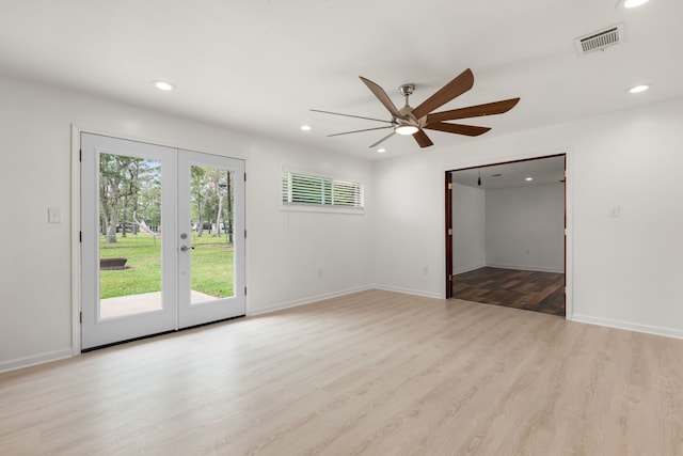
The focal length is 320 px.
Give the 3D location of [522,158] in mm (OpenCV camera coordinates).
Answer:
(2565, -984, 4543)

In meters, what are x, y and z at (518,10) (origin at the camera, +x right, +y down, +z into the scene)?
(1.11, -1.36, 2.01)

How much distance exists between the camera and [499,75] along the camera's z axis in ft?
9.39

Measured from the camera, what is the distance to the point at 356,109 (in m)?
3.63

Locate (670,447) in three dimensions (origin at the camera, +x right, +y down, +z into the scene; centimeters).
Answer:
(183, 122, 178)

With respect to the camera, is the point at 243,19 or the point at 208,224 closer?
the point at 243,19

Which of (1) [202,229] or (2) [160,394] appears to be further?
(1) [202,229]

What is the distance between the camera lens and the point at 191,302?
155 inches

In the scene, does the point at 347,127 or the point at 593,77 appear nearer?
the point at 593,77

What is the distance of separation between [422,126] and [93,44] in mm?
2652

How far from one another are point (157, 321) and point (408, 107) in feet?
11.6

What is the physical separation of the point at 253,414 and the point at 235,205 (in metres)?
2.83

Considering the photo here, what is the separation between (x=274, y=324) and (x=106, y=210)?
7.41 feet

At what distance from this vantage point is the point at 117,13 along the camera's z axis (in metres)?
2.02

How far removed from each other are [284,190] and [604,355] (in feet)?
14.0

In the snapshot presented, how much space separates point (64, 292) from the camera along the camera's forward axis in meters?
3.09

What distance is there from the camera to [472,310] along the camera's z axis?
4.66 m

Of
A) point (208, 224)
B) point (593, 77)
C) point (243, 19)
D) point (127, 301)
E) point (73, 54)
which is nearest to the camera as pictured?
point (243, 19)

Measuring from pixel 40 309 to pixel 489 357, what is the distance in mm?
4204

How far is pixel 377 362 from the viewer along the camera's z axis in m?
2.92

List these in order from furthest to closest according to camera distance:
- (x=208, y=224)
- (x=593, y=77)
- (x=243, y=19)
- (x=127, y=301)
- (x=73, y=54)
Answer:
(x=208, y=224) > (x=127, y=301) > (x=593, y=77) > (x=73, y=54) > (x=243, y=19)

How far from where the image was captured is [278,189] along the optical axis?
190 inches

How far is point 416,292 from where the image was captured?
226 inches
